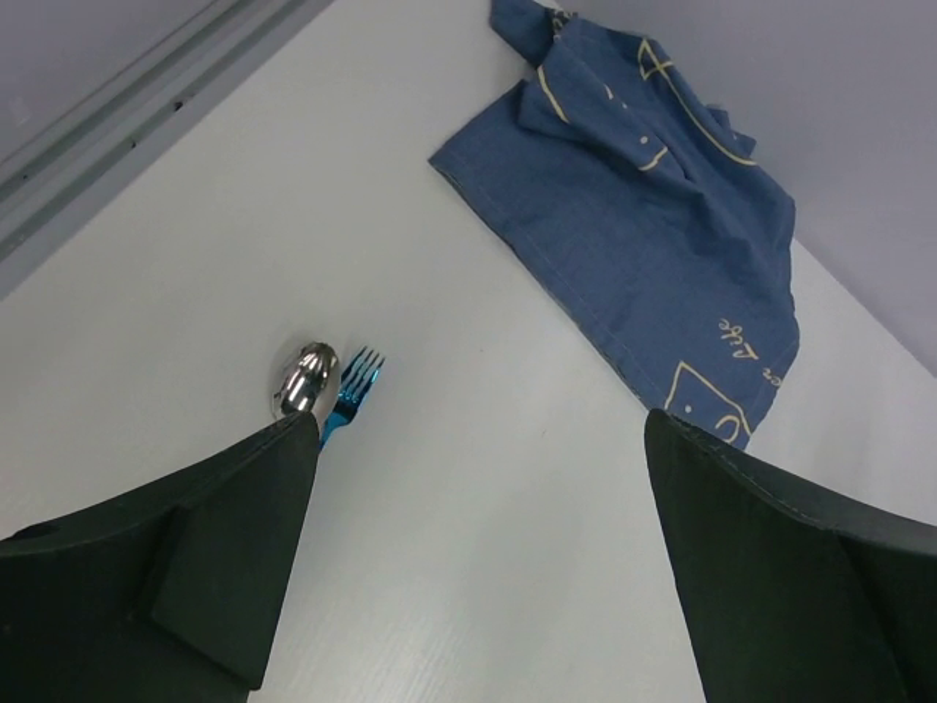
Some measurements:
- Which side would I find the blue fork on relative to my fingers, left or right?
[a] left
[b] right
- a
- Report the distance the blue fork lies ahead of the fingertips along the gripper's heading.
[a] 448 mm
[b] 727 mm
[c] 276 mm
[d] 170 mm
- d
